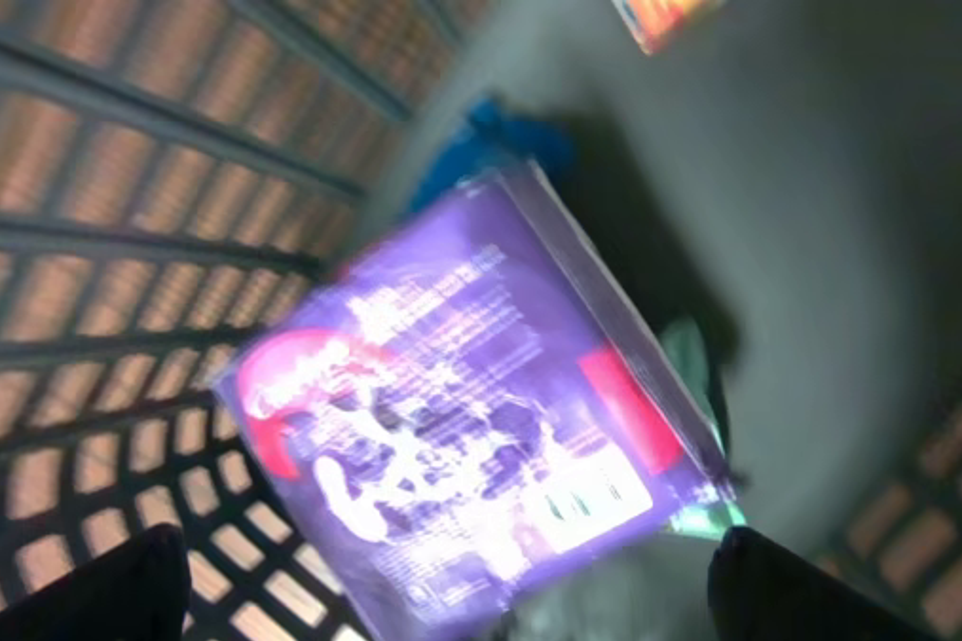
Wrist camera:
[request] How wide must the gripper open to fit around the purple pack seen at x=475, y=429?
[reply] Maybe 13.2 cm.
[request] Please tell me the depth of the purple pack seen at x=475, y=429 as seen from the camera.
[reply] Its depth is about 18.8 cm.
